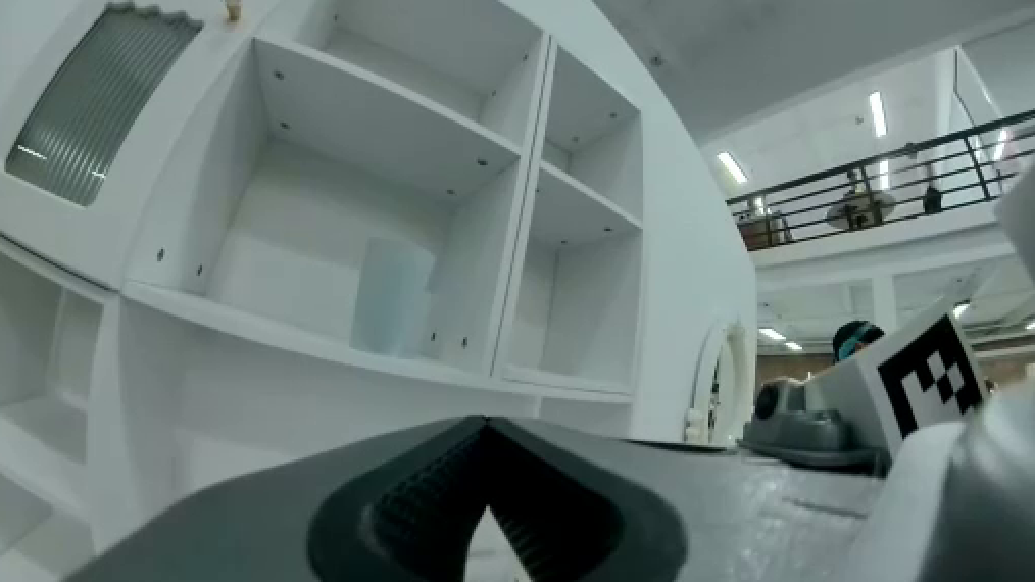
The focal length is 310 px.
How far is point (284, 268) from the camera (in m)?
0.45
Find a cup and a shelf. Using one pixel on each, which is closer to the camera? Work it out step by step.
Cup: at (392, 297), depth ≈ 31.5 cm
Shelf: at (288, 335), depth ≈ 25.5 cm
Compare the depths: 25.5 < 31.5
Closer to the camera: shelf
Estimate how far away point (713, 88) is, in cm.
348.2
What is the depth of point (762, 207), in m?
3.45
